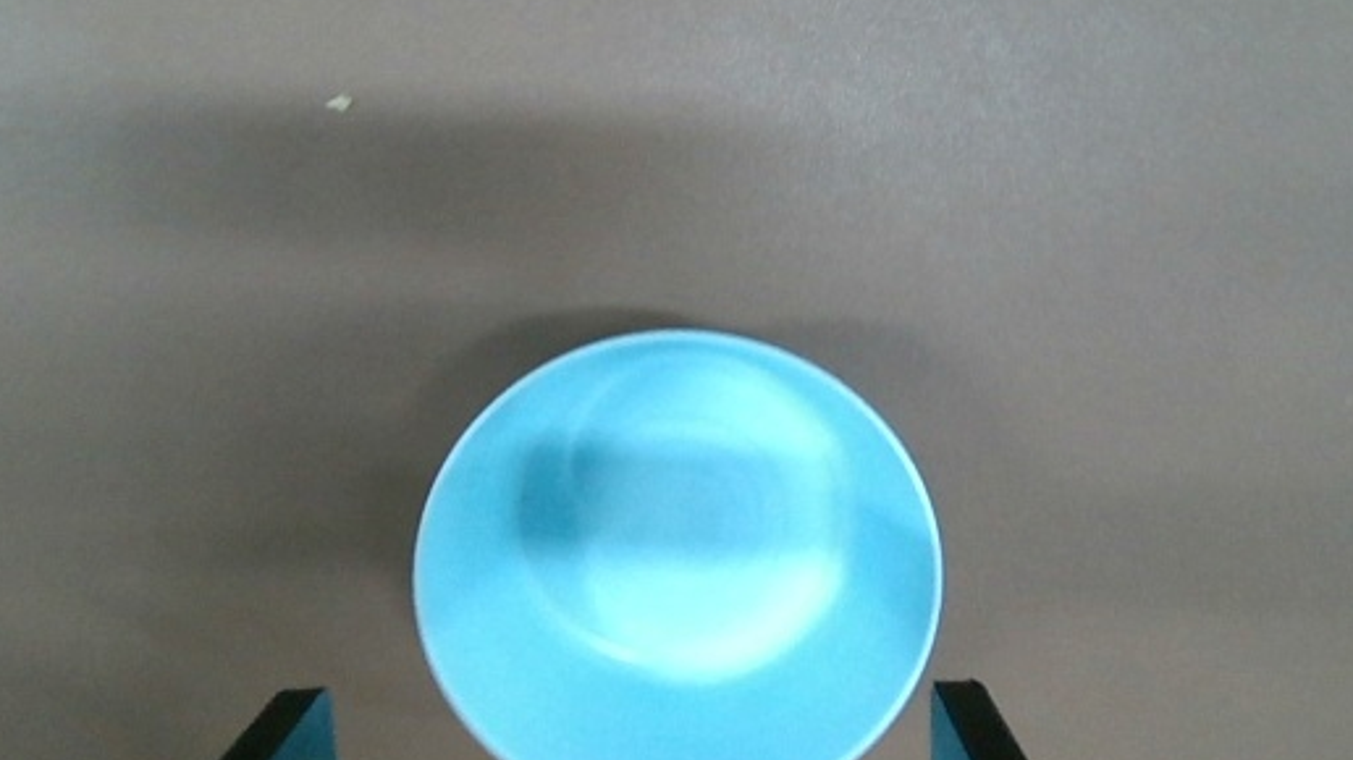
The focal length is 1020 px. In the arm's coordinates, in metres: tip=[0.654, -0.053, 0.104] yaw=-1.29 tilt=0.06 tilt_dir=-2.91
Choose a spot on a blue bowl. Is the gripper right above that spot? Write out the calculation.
Blue bowl: pixel (680, 538)
Going straight down, the gripper lands at: (658, 489)
Gap right in the picture ≈ 0.005 m
Gap up in the picture ≈ -0.014 m
Picture right, in the arm's axes = (cos(yaw), sin(yaw)) = (cos(-1.29), sin(-1.29)) = (0.277, -0.961)
Picture up, in the arm's axes = (-sin(yaw), cos(yaw)) = (0.961, 0.277)
Move = gap right × picture right + gap up × picture up = 0.005 × (0.277, -0.961) + (-0.014) × (0.961, 0.277) = (-0.012, -0.009) m
Target = tip + move = (0.654, -0.053) + (-0.012, -0.009) = (0.642, -0.062) m
Distance to move = √((-0.012)² + (-0.009)²) = 0.015 m
Lined up (within 0.02 m)? 0.015 < 0.02, so yes
